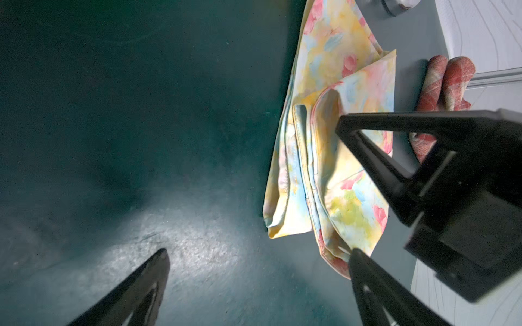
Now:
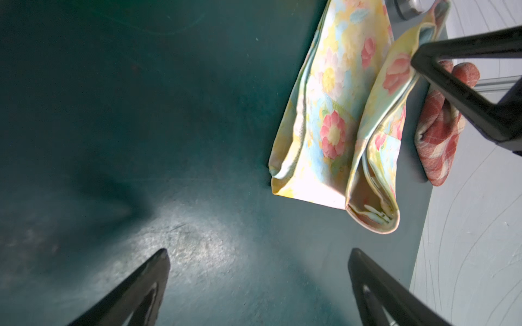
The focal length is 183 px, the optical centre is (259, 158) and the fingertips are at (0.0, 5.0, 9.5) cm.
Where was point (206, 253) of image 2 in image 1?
[181, 262]
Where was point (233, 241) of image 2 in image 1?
[210, 248]
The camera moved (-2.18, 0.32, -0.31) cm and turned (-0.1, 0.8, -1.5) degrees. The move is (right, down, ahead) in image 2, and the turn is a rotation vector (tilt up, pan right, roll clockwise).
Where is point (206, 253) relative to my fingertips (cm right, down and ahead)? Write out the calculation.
Same point in image 1: (181, 262)
Lens distortion: small
Without the rotation = (181, 262) rotated by (0.1, -0.8, 1.5) degrees = (175, 260)
Disparity in x = 175 - 206 = -31 px
Pixels from centre = 175 - 259 = -84 px
Depth = (focal length * move right - pixels from centre * move ahead) / disparity = (183 * (-2.18) - (-84) * (-0.31)) / (-31) = (-398.94 - 26.04) / (-31) = -424.98 / (-31) = 13.7 cm
Right of the camera ~ -3.9 cm
Down from the camera ~ 6.7 cm
Offset = (right, down, depth) - fingertips = (-3.9, 6.7, 13.7) - (0.0, 5.0, 9.5) = (-3.9, 1.7, 4.2) cm
If I closed now, would that point be between the fingertips? no
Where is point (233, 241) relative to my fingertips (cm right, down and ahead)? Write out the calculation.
Same point in image 1: (210, 248)
Lens distortion: small
Without the rotation = (210, 248) rotated by (0.1, -0.8, 1.5) degrees = (205, 247)
Disparity in x = 205 - 233 = -28 px
Pixels from centre = 205 - 259 = -54 px
Depth = (focal length * move right - pixels from centre * move ahead) / disparity = (183 * (-2.18) - (-54) * (-0.31)) / (-28) = (-398.94 - 16.74) / (-28) = -415.68 / (-28) = 14.8 cm
Right of the camera ~ -2.1 cm
Down from the camera ~ 6.4 cm
Offset = (right, down, depth) - fingertips = (-2.1, 6.4, 14.8) - (0.0, 5.0, 9.5) = (-2.1, 1.4, 5.3) cm
If I closed now, would that point be between the fingertips? no
